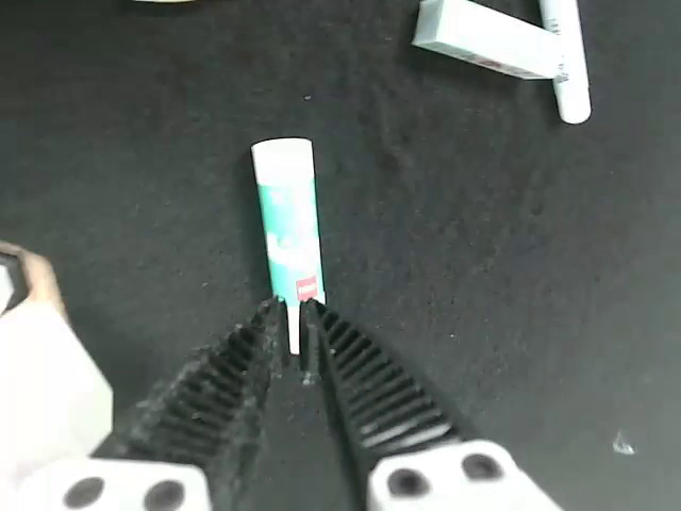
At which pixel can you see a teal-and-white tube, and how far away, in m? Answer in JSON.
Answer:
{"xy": [286, 230], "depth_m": 0.171}

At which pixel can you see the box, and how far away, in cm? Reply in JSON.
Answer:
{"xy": [484, 37], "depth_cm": 18.5}

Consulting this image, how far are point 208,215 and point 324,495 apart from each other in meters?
0.158

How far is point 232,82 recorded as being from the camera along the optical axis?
16.8 centimetres

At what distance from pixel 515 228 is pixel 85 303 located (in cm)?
19.6

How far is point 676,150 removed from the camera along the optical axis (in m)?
0.281

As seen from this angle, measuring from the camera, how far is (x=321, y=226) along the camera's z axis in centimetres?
20.0

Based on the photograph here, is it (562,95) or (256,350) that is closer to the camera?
(256,350)

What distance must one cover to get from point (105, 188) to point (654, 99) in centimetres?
27.5

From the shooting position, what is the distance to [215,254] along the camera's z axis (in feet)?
0.600

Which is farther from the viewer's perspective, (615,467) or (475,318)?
(615,467)

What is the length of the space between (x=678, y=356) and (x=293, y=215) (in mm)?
332

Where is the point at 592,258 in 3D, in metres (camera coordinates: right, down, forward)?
(0.147, 0.004, 0.277)

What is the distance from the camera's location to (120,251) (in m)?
0.168

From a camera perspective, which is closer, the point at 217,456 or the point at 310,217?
the point at 217,456

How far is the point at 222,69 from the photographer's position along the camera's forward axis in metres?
0.165

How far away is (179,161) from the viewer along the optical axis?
0.554 feet

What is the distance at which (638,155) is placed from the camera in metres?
0.268

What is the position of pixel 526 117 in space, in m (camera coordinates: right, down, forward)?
(0.090, -0.062, 0.227)
